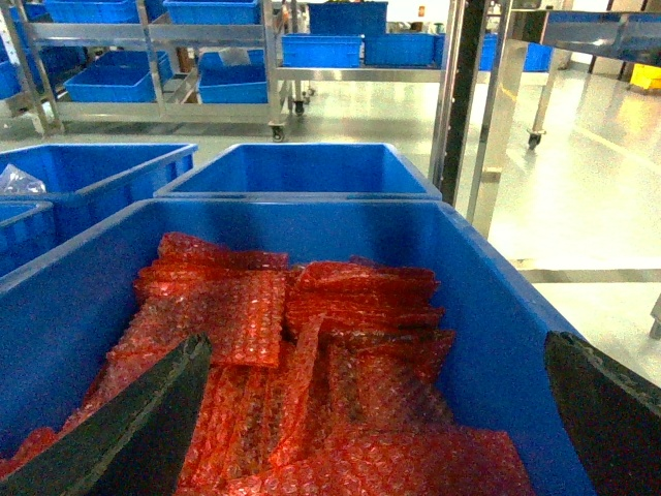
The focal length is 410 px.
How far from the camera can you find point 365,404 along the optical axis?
0.31 meters

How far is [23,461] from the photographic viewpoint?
0.25 meters

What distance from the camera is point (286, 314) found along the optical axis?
37.2cm

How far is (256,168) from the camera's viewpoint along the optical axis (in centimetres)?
91.7

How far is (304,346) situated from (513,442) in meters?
0.16

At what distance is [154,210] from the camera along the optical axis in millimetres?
461

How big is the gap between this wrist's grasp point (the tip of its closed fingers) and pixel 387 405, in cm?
23.7

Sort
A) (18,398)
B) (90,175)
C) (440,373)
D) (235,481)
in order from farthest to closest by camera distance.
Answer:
(90,175) > (440,373) > (18,398) > (235,481)

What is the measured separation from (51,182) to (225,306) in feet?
2.53

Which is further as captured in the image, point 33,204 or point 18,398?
point 33,204

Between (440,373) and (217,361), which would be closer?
(217,361)

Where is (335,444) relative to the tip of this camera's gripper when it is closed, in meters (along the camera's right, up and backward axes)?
(-0.011, -0.084, -0.135)

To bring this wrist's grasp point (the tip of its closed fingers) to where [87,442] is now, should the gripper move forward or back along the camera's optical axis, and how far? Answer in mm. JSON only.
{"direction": "back", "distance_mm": 36}

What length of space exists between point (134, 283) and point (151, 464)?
0.37 m

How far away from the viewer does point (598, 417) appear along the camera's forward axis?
0.08 meters

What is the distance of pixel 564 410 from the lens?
3.69 inches

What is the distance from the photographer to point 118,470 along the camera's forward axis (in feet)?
0.21

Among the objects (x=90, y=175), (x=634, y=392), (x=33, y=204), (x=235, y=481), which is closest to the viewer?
(x=634, y=392)

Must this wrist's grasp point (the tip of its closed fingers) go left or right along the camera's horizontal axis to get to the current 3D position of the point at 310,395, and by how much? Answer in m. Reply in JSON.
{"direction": "left", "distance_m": 0.029}

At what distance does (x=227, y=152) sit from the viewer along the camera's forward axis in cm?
79.9

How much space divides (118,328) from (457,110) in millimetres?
603

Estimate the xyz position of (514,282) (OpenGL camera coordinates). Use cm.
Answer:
(11.9, -1.7, -27.9)

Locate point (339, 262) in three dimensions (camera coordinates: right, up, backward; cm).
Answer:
(0.1, -0.5, -40.3)

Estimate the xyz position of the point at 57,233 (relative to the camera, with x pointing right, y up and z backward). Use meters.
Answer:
(-0.317, 0.028, -0.465)

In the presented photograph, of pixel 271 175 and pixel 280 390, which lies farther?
pixel 271 175

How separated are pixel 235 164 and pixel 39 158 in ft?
1.42

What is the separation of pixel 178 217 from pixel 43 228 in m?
0.14
